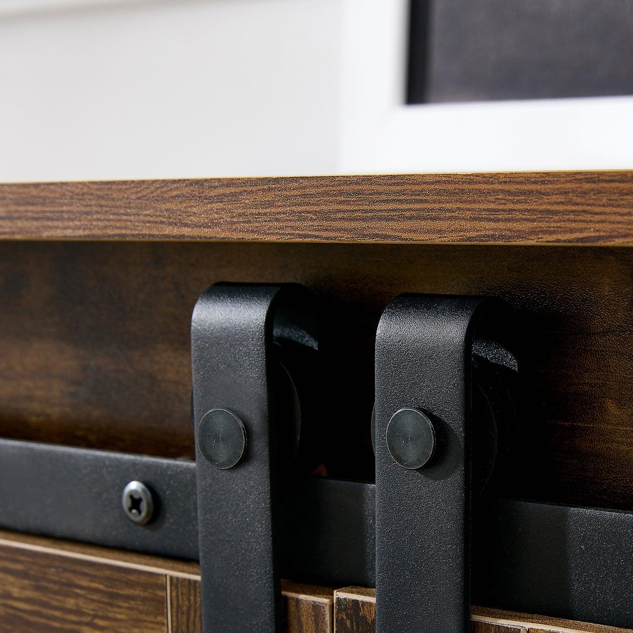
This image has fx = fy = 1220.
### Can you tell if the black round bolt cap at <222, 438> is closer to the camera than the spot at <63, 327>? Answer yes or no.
yes

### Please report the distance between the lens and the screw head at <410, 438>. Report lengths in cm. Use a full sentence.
The distance from the camera to the screw head at <410, 438> is 29.1 centimeters.

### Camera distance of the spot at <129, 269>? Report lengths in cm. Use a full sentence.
Along the camera's viewing axis, the spot at <129, 269> is 36.8 centimeters out.

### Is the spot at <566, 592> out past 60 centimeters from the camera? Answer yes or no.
no

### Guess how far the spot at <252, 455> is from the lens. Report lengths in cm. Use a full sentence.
Relative to the camera, the spot at <252, 455> sits at a depth of 31.3 centimeters.

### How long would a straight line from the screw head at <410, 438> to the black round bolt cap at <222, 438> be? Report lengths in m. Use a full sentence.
As the crow flies, the screw head at <410, 438> to the black round bolt cap at <222, 438> is 0.054 meters.

